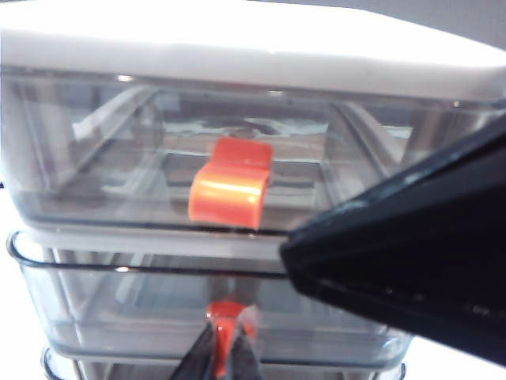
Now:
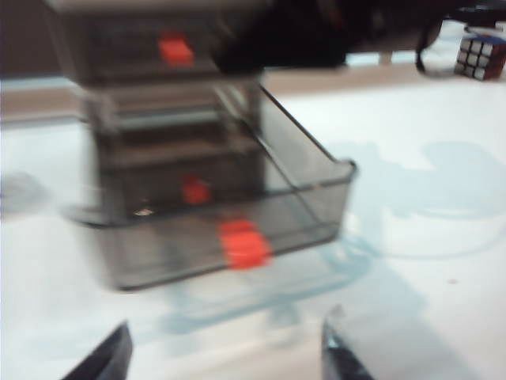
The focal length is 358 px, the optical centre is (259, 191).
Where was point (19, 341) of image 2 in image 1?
out of view
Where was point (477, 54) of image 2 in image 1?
out of view
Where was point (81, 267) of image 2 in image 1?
out of view
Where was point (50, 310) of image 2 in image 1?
out of view
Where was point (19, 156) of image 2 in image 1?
out of view
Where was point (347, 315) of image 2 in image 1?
out of view
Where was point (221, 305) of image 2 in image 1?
out of view
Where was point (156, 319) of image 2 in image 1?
out of view
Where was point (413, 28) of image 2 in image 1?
moved
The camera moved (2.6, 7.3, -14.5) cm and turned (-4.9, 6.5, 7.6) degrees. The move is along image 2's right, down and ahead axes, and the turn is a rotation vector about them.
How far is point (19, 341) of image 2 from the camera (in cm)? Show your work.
Match in image 1: out of view, so can't triangulate
Depth ≈ 21.3 cm
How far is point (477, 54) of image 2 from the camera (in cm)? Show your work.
Match in image 1: out of view, so can't triangulate
Depth ≈ 63.0 cm
